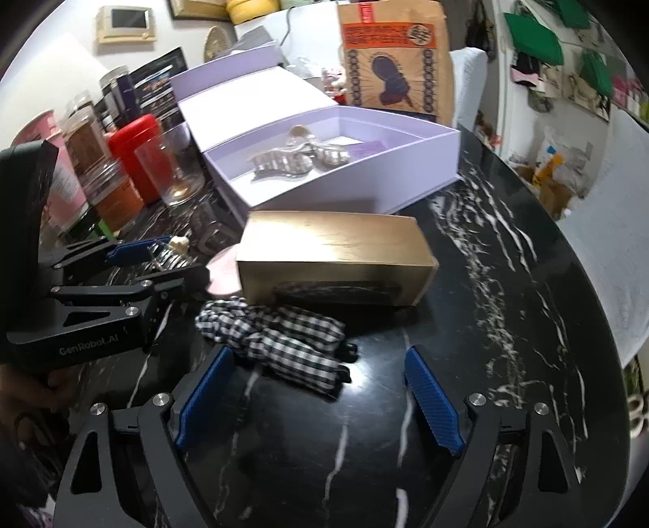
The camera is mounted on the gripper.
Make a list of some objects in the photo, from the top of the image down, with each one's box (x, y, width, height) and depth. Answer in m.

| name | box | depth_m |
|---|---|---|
| lavender gift box | [171, 44, 289, 181] | 0.318 |
| red jar | [108, 115, 54, 90] | 0.265 |
| clear plastic cup | [135, 123, 70, 84] | 0.266 |
| gold box | [237, 211, 201, 95] | 0.118 |
| pink round object | [206, 244, 35, 55] | 0.157 |
| black white gingham bow | [195, 297, 150, 95] | 0.119 |

